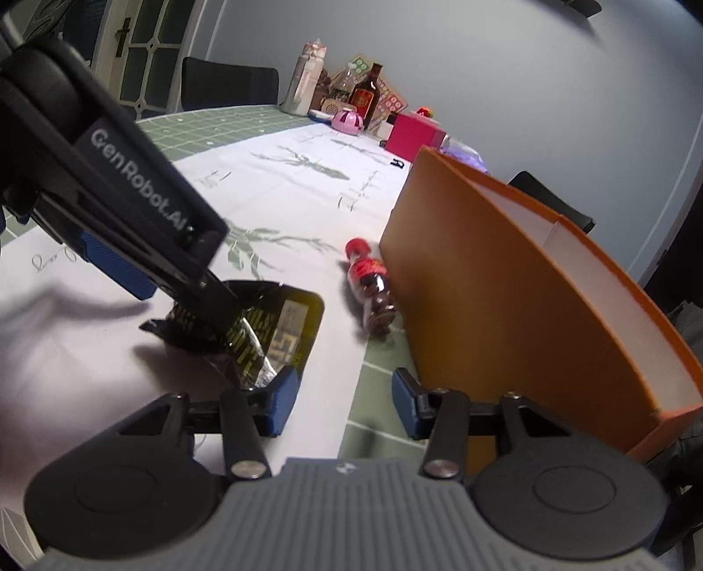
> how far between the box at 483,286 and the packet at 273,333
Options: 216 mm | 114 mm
114 mm
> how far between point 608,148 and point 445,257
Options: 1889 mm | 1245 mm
1245 mm
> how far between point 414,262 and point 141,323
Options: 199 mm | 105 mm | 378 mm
199 mm
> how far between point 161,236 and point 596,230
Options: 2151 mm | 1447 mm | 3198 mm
1447 mm
